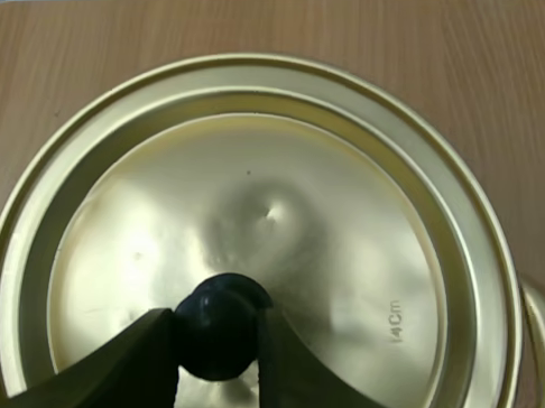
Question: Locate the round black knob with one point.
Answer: (220, 308)

